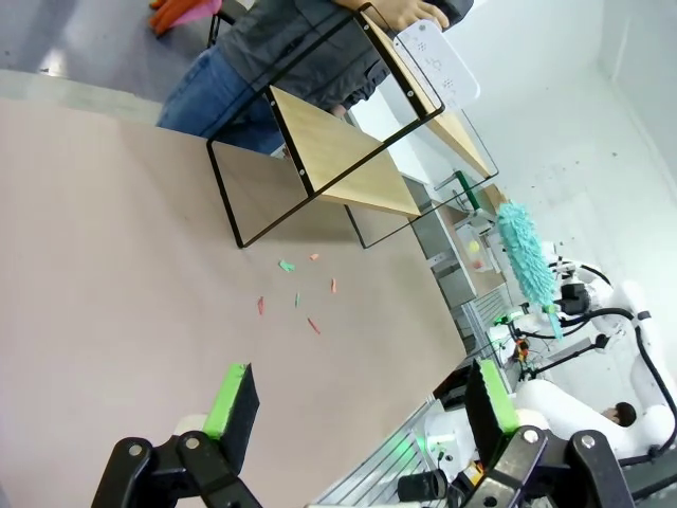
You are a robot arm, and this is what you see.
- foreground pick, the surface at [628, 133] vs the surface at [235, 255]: the surface at [235, 255]
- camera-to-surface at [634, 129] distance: 3.0 metres
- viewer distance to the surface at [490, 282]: 2.6 metres
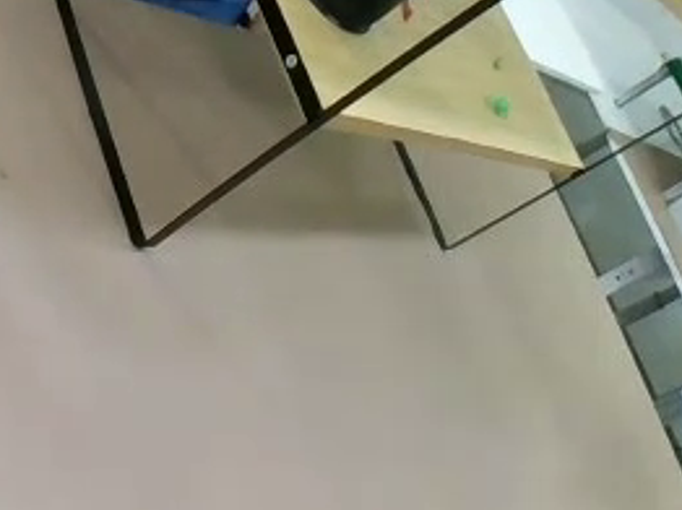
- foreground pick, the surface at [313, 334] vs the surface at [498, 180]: the surface at [313, 334]
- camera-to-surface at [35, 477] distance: 0.5 metres
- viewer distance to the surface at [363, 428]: 0.7 metres
